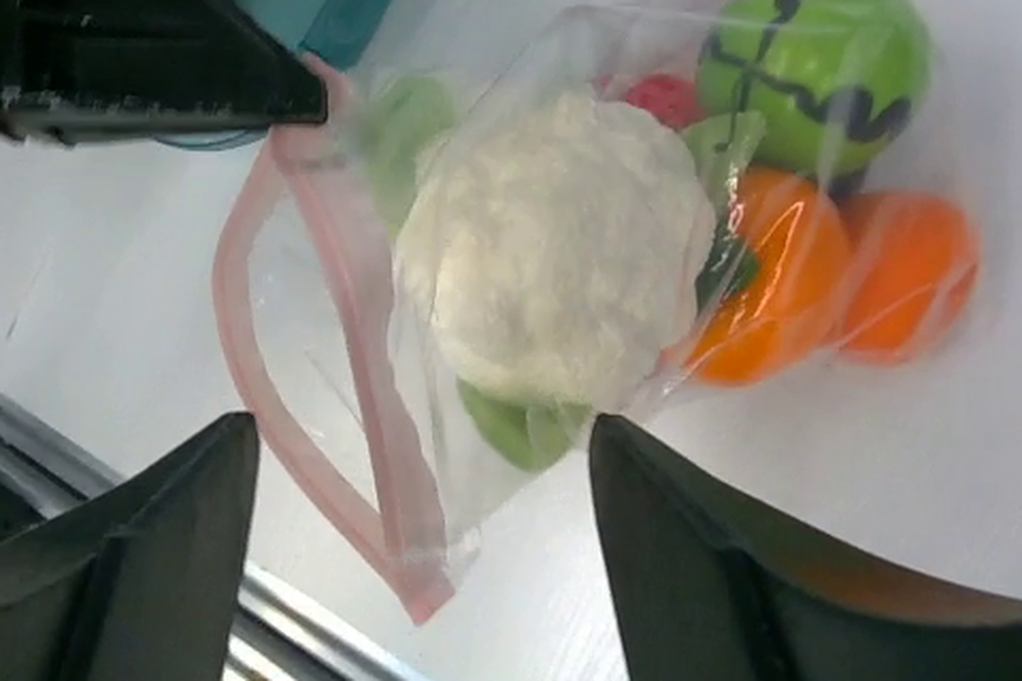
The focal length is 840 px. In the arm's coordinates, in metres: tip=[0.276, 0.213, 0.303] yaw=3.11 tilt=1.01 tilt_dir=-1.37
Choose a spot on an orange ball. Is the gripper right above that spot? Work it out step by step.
Orange ball: at (916, 243)
Where the gripper would land: (623, 415)
Gap right in the image ~ 0.125 m
Gap up in the image ~ 0.069 m
Image right, in the arm's axes = (cos(yaw), sin(yaw)) = (cos(3.11), sin(3.11)) = (-1.000, 0.032)
Image up, in the arm's axes = (-sin(yaw), cos(yaw)) = (-0.032, -1.000)
Move = gap right * image right + gap up * image up = 0.125 * (-1.000, 0.032) + 0.069 * (-0.032, -1.000) = (-0.127, -0.065) m
Target = tip + move = (0.276, 0.213) + (-0.127, -0.065) = (0.149, 0.148) m
Distance to move = sqrt((-0.127)**2 + (-0.065)**2) = 0.143 m
Lined up (within 0.02 m)? 0.143 >= 0.02, so no
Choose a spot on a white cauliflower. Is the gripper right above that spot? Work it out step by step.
White cauliflower: at (556, 237)
Where the gripper would land: (623, 415)
Gap right in the image ~ 0.006 m (measured in the arm's xy plane; from this camera angle, the point appears left of the landing spot)
Gap up in the image ~ 0.053 m
Image right, in the arm's axes = (cos(yaw), sin(yaw)) = (cos(3.11), sin(3.11)) = (-1.000, 0.032)
Image up, in the arm's axes = (-sin(yaw), cos(yaw)) = (-0.032, -1.000)
Move = gap right * image right + gap up * image up = 0.006 * (-1.000, 0.032) + 0.053 * (-0.032, -1.000) = (-0.008, -0.053) m
Target = tip + move = (0.276, 0.213) + (-0.008, -0.053) = (0.268, 0.160) m
Distance to move = sqrt((-0.008)**2 + (-0.053)**2) = 0.054 m
Lined up (within 0.02 m)? 0.054 >= 0.02, so no
